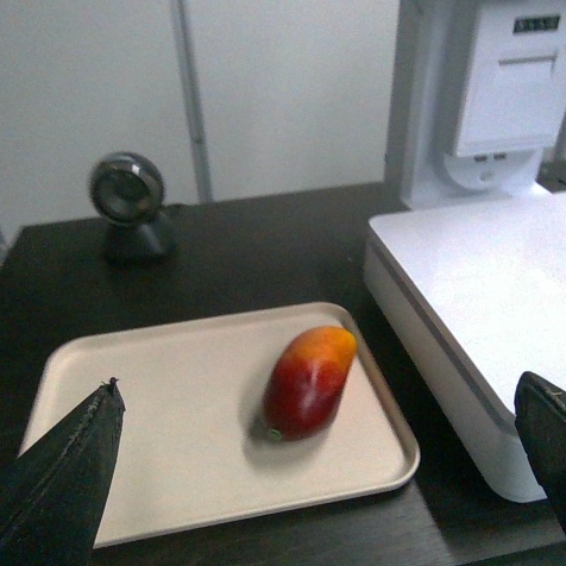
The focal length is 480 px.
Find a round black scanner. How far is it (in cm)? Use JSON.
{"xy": [129, 202], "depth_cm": 58.9}
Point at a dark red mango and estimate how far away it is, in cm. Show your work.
Position in the image: (309, 378)
Opposite edges: (272, 370), (341, 392)
Size in pixels = sqrt((341 - 272)^2 + (392 - 370)^2) = 72 px
True size ≈ 5.6 cm
Depth = focal length * true size / size in pixels = 480 * 5.6 / 72 = 37.3 cm
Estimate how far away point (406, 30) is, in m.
0.512
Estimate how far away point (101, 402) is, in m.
0.091
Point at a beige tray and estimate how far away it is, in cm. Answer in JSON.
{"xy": [184, 429], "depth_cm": 39.5}
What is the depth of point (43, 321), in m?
0.532
